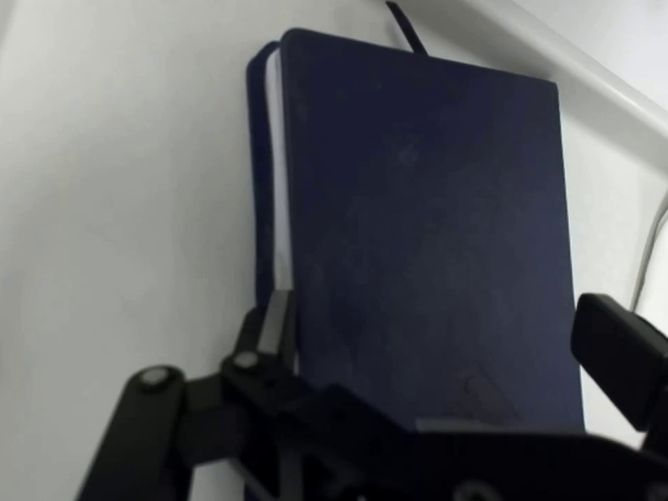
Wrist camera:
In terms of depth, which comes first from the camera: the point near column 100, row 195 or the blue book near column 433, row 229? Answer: The point near column 100, row 195.
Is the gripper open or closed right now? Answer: The gripper is open.
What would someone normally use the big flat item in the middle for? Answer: Writing or reading
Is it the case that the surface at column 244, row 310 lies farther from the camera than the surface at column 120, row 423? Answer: Yes.
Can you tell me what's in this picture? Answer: A dark blue notebook with a ribbon marker lies on a white surface, with a black robotic gripper reaching over it.
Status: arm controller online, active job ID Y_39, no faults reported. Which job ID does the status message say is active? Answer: Y_39
